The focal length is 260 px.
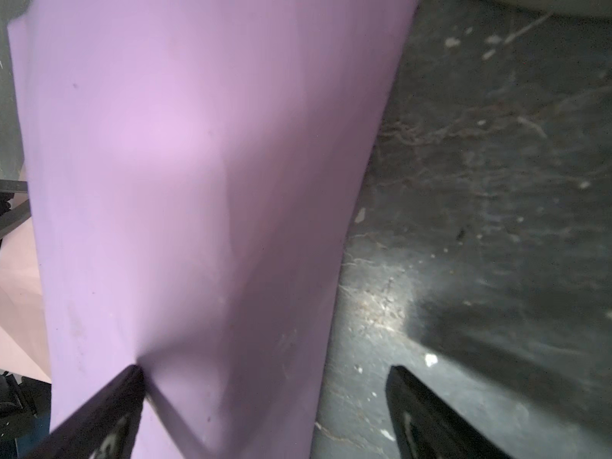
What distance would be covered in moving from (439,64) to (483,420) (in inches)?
4.83

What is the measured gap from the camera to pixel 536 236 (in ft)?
0.299

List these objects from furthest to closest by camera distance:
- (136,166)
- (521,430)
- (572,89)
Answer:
1. (521,430)
2. (572,89)
3. (136,166)

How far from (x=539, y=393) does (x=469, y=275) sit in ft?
0.138

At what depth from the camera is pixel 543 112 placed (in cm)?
8.4

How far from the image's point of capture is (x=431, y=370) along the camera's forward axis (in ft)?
0.376

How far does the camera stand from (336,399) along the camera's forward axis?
141mm

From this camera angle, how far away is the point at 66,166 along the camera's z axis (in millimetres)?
73

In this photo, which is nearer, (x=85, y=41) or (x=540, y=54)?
(x=85, y=41)

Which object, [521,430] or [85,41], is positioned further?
[521,430]

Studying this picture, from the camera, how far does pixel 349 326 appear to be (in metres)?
0.128

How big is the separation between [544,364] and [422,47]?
10.6 centimetres

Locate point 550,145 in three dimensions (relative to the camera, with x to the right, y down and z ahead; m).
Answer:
(0.069, -0.023, 0.085)

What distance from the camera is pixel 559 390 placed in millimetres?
97

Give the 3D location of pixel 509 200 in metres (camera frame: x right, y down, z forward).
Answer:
(0.063, -0.009, 0.092)

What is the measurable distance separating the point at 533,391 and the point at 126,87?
0.152 m

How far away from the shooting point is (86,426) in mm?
58

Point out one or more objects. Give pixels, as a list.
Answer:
- paper (195, 179)
